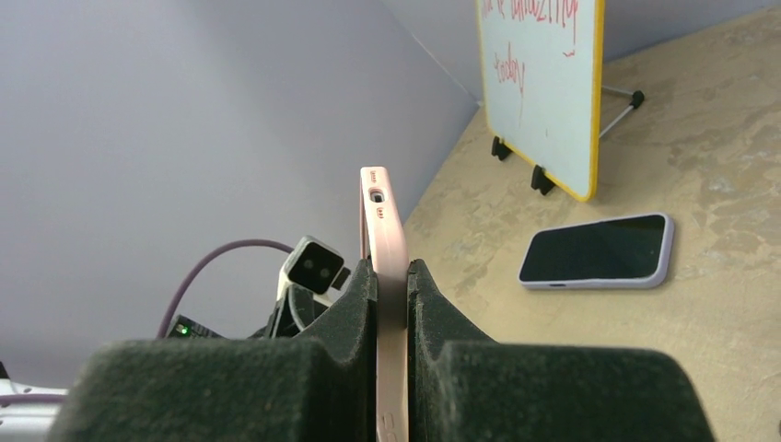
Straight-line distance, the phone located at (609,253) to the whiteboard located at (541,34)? approx. 0.245 m
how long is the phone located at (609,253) approx. 0.147 m
